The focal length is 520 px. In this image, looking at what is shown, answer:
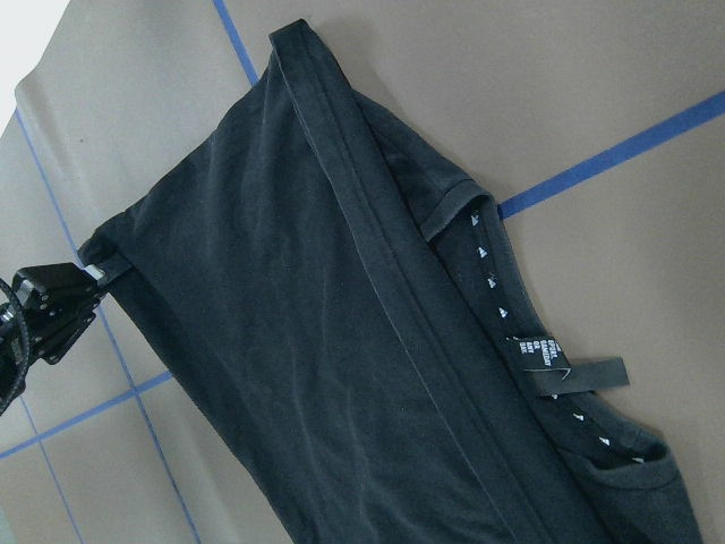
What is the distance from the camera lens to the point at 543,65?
0.935ft

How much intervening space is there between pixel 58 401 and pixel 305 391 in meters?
0.585

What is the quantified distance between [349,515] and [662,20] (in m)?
0.412

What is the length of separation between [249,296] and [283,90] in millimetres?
179

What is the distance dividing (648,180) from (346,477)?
318 mm

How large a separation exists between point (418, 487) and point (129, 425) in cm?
46.6

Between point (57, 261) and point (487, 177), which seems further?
point (57, 261)

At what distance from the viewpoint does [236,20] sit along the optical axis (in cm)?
41.8

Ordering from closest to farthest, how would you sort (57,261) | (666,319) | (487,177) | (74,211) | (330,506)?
(666,319) < (487,177) < (330,506) < (74,211) < (57,261)

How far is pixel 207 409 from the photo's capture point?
0.527m

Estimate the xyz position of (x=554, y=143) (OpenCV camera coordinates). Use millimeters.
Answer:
(105, -70, 288)

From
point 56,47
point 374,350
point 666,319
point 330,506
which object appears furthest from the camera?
point 56,47

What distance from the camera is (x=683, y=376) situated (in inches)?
11.05

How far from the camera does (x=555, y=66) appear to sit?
28.2 cm

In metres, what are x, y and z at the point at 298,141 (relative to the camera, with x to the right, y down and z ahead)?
(-0.049, -0.097, 0.392)

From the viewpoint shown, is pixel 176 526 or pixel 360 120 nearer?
pixel 360 120

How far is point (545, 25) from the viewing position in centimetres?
28.1

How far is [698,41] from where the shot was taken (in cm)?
24.6

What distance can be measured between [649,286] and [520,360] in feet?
0.286

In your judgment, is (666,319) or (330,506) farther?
(330,506)

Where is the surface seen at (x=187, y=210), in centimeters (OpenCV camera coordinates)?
(-16.7, -5.7, 49.7)

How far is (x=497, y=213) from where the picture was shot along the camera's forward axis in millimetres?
318

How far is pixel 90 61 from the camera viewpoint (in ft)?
1.816
